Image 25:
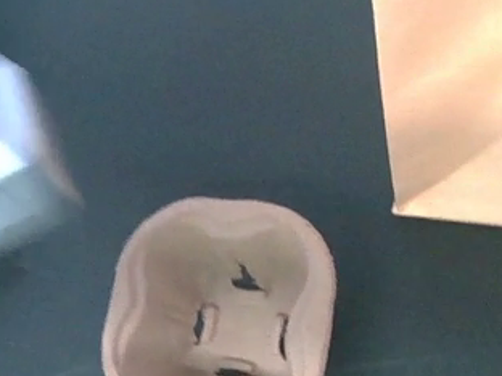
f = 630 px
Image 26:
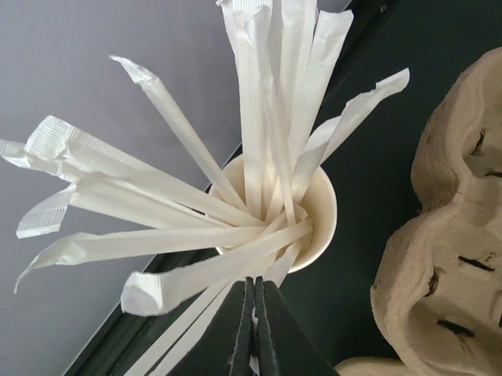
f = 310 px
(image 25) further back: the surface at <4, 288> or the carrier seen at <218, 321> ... The surface at <4, 288>.
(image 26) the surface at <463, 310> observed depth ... 8.0 inches.
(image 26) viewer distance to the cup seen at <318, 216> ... 8.5 inches.
